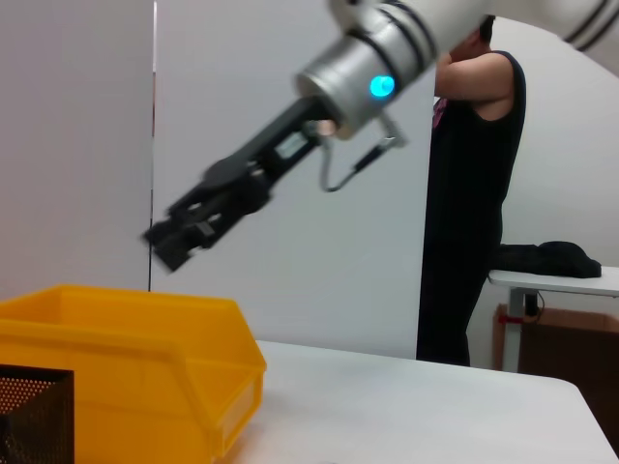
the surface at 530,439 further from lens than the surface at 147,422
Write 1 for yes and 0 for no.
1
Distance of the surface at 99,128 from the lens?
Roughly 82.5 cm.
Which is farther from the spot the photo was taken from, the surface at 18,305 or the surface at 189,119?
I think the surface at 189,119.
Distance between the surface at 189,119 and the surface at 530,439 please
The distance is about 59.9 cm.
How far would I have to move to get from the surface at 99,128 to the surface at 18,305 in a straight line?
I get 37.2 cm.
